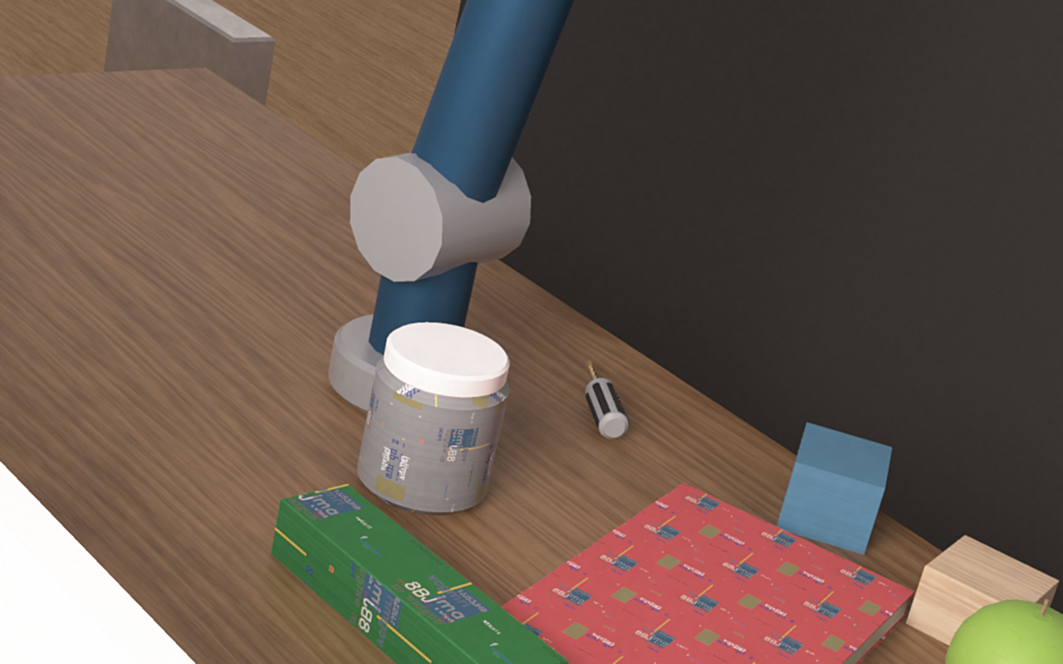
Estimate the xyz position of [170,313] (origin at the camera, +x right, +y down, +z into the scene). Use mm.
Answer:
(-257, -13, 1407)

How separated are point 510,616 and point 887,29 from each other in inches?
32.10

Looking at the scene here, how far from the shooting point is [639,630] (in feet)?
3.662

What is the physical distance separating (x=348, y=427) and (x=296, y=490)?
9.8 centimetres

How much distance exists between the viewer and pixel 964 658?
3.612ft

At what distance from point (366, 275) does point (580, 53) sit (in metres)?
0.530

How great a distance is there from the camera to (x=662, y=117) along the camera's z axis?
190.7 centimetres

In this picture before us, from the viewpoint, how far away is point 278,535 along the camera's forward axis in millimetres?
1134

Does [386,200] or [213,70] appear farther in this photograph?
[213,70]

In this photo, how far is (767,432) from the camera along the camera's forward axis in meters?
1.854

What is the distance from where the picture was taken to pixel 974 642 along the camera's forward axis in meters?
1.099

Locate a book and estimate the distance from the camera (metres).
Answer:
[709, 593], 1.169 metres

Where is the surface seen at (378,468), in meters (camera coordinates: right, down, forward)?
(-0.094, 0.084, 1.214)

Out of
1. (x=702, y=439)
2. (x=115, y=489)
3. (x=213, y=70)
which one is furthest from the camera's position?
(x=213, y=70)

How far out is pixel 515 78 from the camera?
123.5cm

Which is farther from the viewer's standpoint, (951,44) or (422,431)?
(951,44)

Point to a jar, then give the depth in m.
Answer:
(434,418), 1.187 m

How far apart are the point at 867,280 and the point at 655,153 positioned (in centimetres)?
28.1

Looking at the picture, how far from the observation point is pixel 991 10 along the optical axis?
161.1cm
